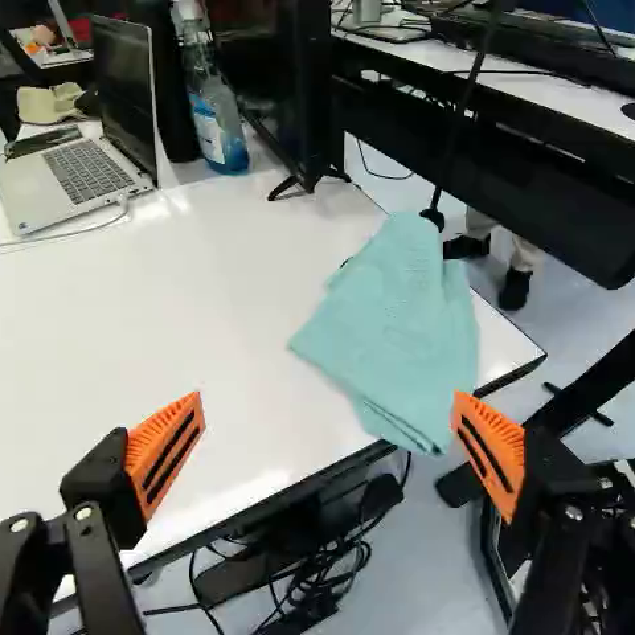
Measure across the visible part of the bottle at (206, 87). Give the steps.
True size ≈ 5.9 cm
Edges: (189, 92), (224, 84)
Apparent size = √((224 − 189)² + (92 − 84)²) = 36 px
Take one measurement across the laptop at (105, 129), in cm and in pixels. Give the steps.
True size ≈ 29.7 cm
Edges: (47, 225), (151, 56)
Apparent size = √((151 − 47)² + (225 − 56)²) = 198 px
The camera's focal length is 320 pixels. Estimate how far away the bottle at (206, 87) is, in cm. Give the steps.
Depth = focal length × true size / apparent size = 320 × 5.9 / 36 = 52.4 cm
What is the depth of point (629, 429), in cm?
106.0
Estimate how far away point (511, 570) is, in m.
0.753
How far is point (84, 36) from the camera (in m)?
1.587
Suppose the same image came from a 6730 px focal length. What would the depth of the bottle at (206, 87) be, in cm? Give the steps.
Depth = focal length × true size / apparent size = 6730 × 5.9 / 36 = 1103.0 cm
